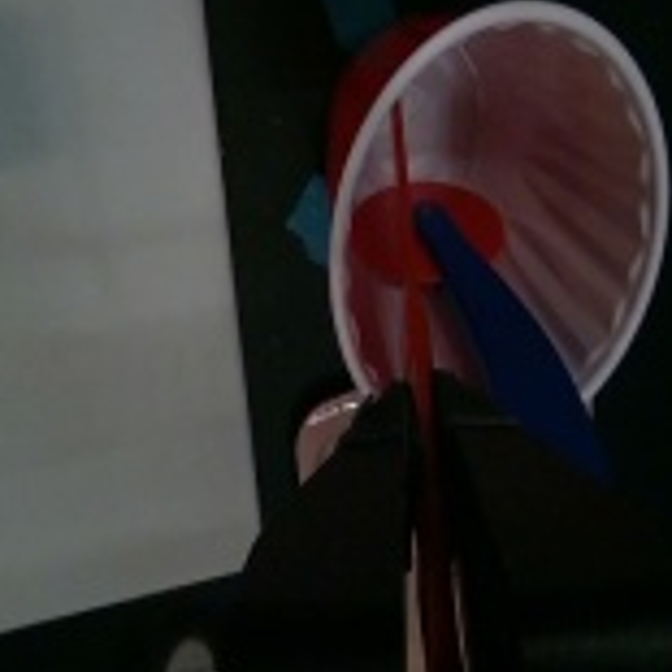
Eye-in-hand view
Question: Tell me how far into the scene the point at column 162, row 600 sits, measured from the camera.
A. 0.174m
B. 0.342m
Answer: B

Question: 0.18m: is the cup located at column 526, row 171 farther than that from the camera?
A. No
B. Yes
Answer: B

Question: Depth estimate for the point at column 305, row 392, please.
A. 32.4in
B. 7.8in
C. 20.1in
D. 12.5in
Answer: D

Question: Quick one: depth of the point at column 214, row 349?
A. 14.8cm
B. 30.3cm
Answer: B

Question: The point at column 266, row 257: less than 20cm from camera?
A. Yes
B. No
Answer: B

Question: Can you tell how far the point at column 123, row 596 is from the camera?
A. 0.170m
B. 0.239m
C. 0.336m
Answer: C

